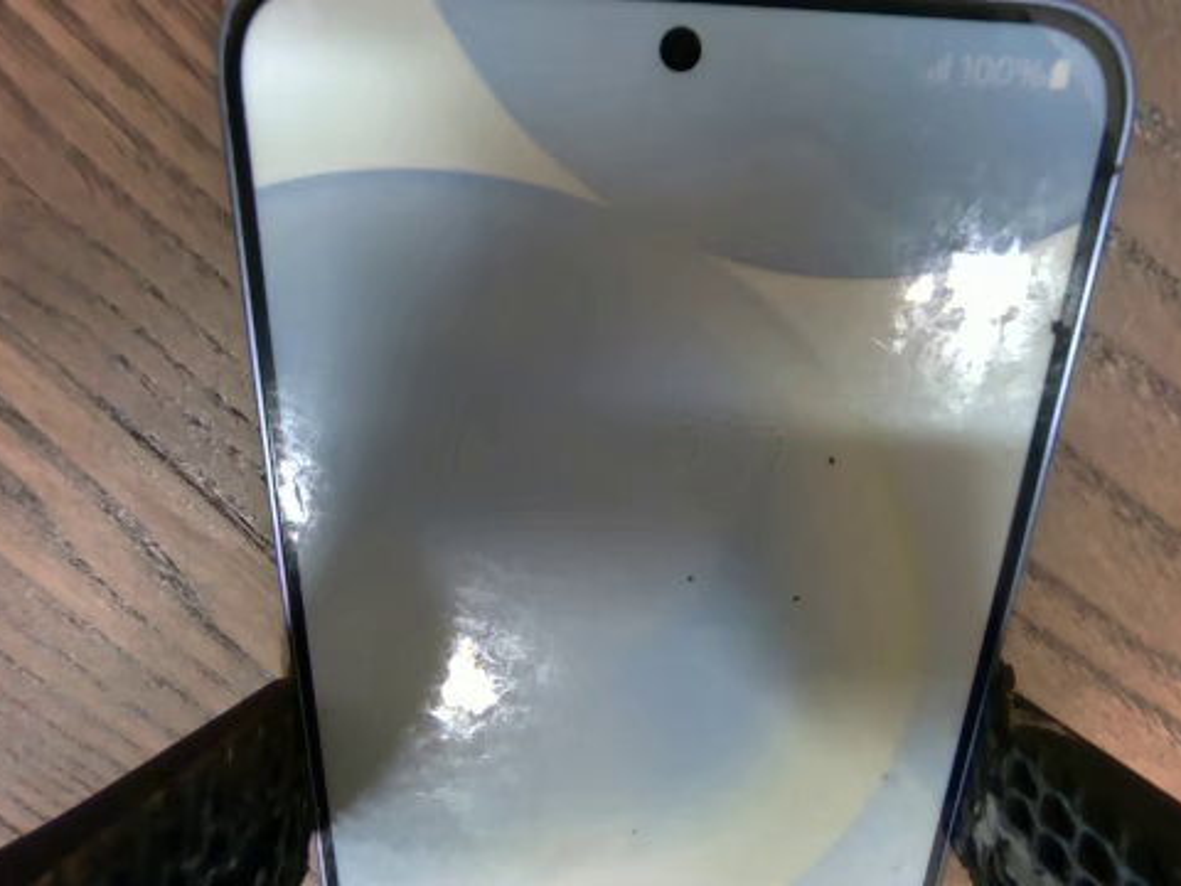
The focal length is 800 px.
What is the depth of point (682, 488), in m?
0.077
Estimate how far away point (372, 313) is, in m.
0.072
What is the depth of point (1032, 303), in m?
0.070
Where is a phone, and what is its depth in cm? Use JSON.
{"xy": [670, 244], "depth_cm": 6.9}
